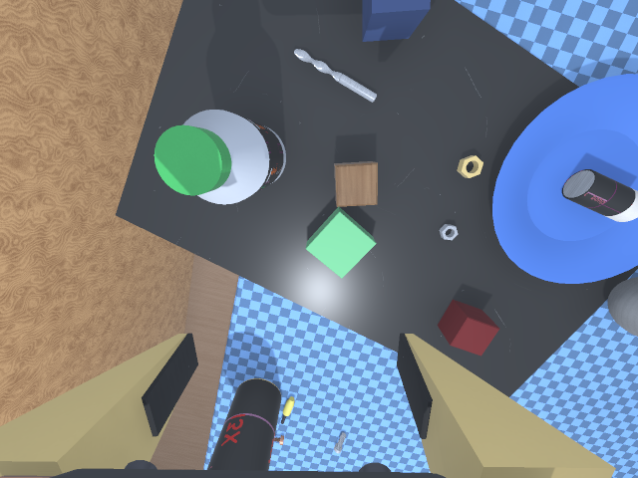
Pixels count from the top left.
Please determine whether the nut at pixel (x=451, y=235) is closer to the camera than the bottle at pixel (x=215, y=160).
A: Yes
B: No
Answer: B
Distance of the surface at (x=477, y=186) from camera < 40 centimetres?
A: Yes
B: No
Answer: A
camera to the block at pixel (x=340, y=242) distance pls
A: 35.1 centimetres
B: 16.0 centimetres
C: 23.7 centimetres
D: 10.8 centimetres
Answer: C
Estimate depth: the cube at pixel (x=468, y=328).
A: 24.8 centimetres
B: 48.0 centimetres
Answer: A
Not the pixel distance, the real one: how far is the surface at (x=477, y=186) from the cube at pixel (x=468, y=328)?
A: 18.1 centimetres
B: 25.9 centimetres
C: 12.7 centimetres
D: 8.9 centimetres
Answer: C
Which is the far one, the can at pixel (x=248, y=428) or the surface at (x=372, y=412)?
A: the surface at (x=372, y=412)
B: the can at pixel (x=248, y=428)
Answer: A
Report the depth value at the surface at (x=291, y=346).
A: 30.1 centimetres
B: 9.4 centimetres
C: 16.9 centimetres
D: 53.7 centimetres
Answer: A
